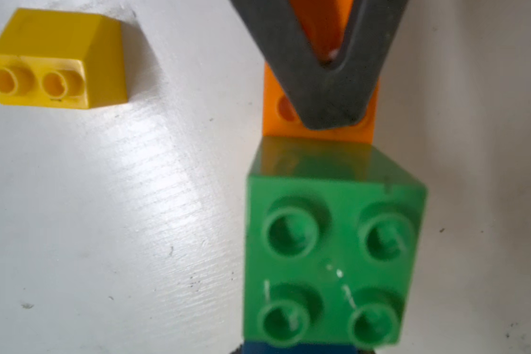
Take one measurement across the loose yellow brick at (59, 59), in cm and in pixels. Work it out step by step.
Real size: about 3.6 cm
Edges: (56, 107), (62, 12)
Size in pixels = sqrt((62 - 56)^2 + (107 - 12)^2) = 95 px
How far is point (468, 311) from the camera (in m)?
0.185
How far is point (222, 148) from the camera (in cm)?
14.8
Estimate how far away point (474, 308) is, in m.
0.184
